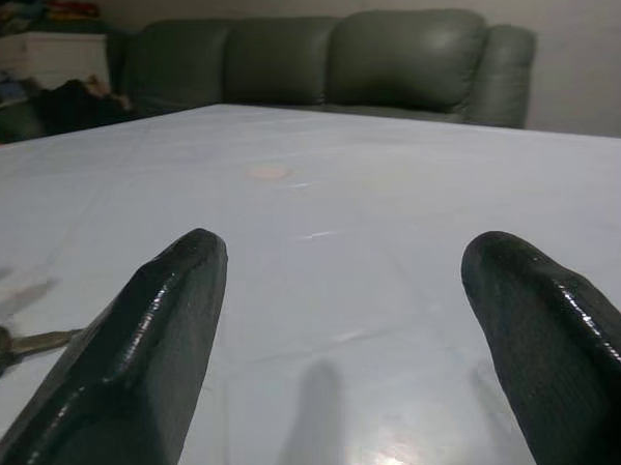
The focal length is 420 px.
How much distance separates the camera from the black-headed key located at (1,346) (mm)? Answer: About 190 millimetres from the camera.
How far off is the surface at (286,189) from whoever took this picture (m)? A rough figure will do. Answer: 0.42 metres, roughly.
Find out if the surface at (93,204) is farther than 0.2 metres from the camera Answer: yes
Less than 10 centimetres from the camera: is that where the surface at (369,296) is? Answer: no
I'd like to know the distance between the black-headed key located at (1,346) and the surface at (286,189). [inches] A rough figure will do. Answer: I get 11 inches.
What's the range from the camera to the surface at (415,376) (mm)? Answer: Its depth is about 192 millimetres.
